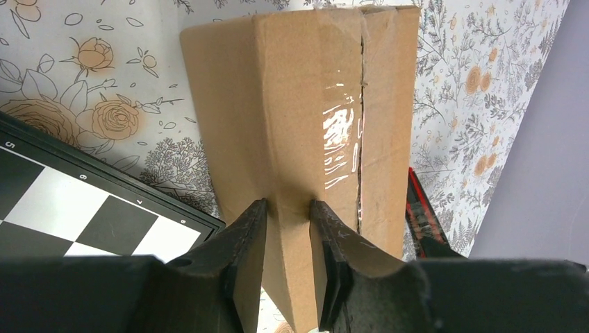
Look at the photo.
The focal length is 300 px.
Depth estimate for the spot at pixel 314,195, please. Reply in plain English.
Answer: It's about 14.6 centimetres away.
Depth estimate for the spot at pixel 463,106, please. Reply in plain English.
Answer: It's about 44.0 centimetres away.
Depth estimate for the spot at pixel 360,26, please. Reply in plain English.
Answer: It's about 12.6 centimetres away.
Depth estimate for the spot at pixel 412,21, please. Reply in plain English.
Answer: It's about 14.6 centimetres away.
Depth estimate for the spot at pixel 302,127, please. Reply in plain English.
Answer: It's about 12.8 centimetres away.
